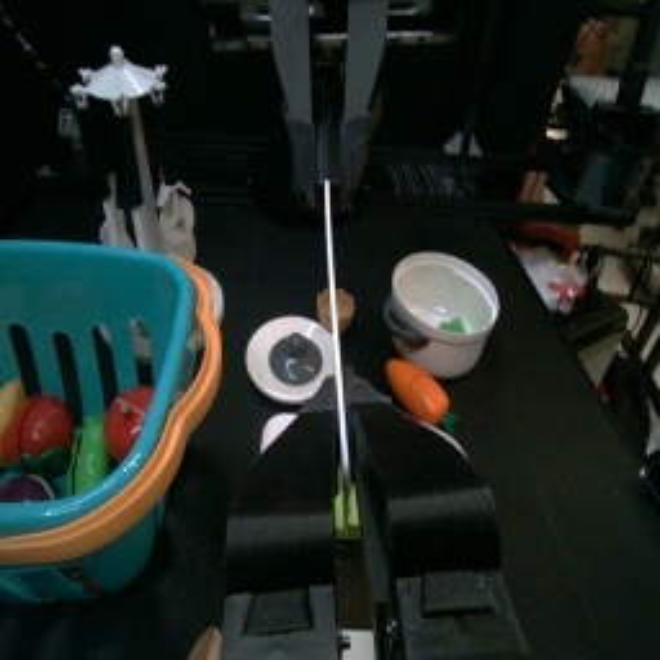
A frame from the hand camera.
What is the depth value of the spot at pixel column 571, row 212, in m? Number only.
0.546
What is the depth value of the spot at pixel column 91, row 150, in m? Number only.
0.287
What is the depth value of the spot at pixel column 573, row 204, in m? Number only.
0.537
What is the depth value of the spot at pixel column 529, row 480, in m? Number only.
0.313
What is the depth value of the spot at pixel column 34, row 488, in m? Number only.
0.250
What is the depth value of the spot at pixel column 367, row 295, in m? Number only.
0.431
